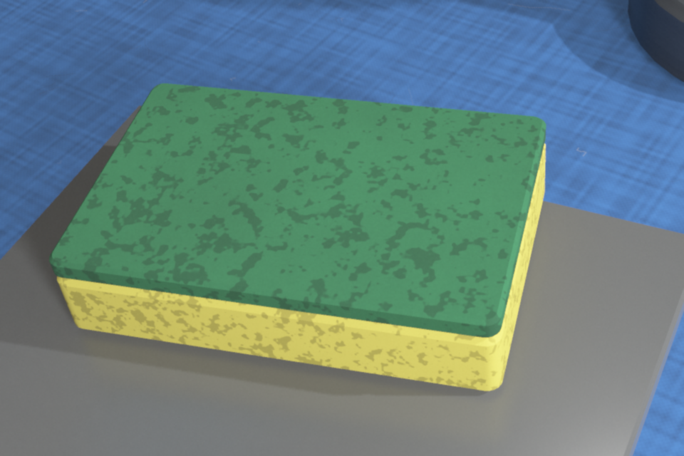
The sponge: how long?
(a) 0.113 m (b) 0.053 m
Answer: (a) 0.113 m
